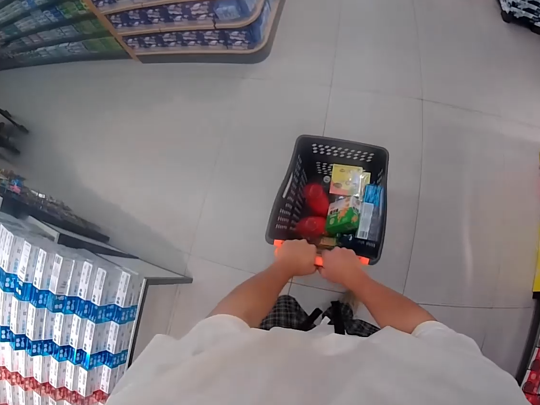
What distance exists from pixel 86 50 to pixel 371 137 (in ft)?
8.432

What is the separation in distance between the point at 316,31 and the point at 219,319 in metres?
2.005

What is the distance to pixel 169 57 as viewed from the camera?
1953mm

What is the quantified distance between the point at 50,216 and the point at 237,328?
4.622ft

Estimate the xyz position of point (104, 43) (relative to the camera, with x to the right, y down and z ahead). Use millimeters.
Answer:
(-1403, -1310, 1945)

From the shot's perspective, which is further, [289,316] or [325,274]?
[289,316]

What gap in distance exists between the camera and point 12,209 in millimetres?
1023

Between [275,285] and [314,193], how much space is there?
0.731 m

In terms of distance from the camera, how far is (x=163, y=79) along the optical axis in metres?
1.929

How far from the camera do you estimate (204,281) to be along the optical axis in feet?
5.185

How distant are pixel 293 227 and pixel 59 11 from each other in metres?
2.355

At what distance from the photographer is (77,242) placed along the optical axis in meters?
1.136

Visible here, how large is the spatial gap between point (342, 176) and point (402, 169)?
0.536m

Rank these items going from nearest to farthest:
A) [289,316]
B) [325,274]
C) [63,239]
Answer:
[325,274], [289,316], [63,239]

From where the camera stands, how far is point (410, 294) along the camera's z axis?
4.393ft

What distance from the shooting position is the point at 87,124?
76.92 inches

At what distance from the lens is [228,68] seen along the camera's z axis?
6.388 ft

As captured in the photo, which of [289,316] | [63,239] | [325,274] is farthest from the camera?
[63,239]

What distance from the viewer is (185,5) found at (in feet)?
4.442

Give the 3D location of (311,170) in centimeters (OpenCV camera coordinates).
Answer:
(19.5, -14.8, 138.1)

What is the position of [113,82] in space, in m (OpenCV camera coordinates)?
(-1.226, -0.909, 1.949)
